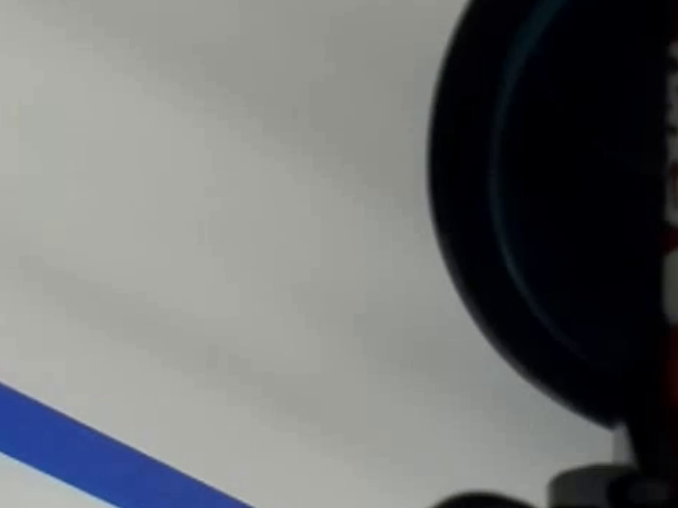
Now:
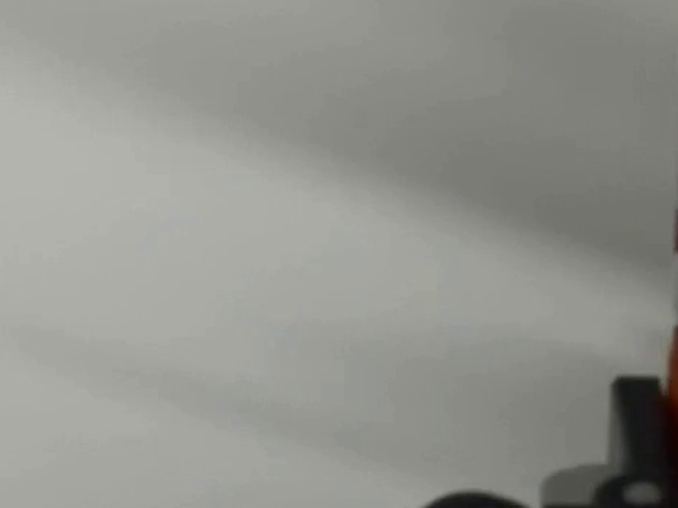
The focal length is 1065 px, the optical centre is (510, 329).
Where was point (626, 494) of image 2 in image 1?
on the gripper
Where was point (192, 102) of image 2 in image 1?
out of view
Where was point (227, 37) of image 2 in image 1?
out of view
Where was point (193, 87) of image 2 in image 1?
out of view
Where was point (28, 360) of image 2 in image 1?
out of view
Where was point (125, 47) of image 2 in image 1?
out of view
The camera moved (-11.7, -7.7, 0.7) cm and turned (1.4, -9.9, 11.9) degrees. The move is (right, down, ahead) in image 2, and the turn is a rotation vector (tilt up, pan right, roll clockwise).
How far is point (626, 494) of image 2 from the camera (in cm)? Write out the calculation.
Same point in image 1: it moves with the camera, so can't triangulate
Depth ≈ 12.7 cm
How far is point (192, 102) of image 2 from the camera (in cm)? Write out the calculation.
Same point in image 1: out of view, so can't triangulate
Depth ≈ 18.7 cm
